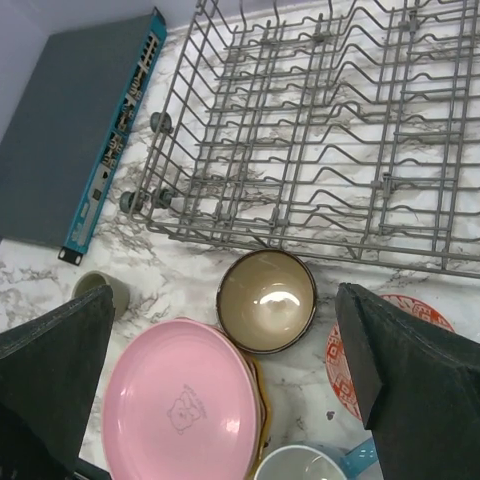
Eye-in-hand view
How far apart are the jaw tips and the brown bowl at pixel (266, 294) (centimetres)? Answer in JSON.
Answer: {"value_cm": 31.9}
